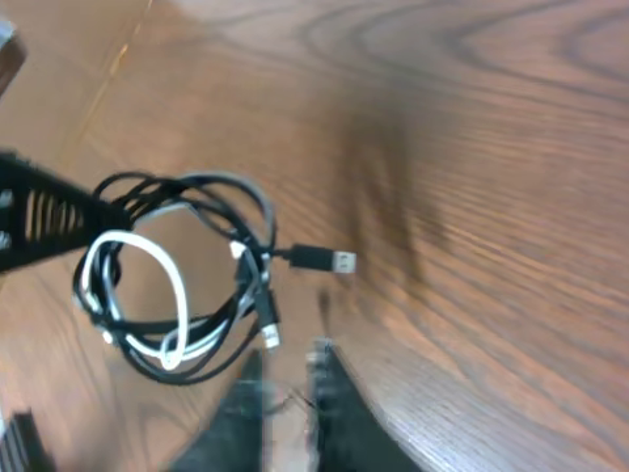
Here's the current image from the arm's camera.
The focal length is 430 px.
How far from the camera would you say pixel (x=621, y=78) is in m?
The depth is 0.288 m.
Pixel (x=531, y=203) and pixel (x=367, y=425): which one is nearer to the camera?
It looks like pixel (x=367, y=425) is nearer.
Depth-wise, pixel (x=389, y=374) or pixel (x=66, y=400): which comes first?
That's pixel (x=389, y=374).
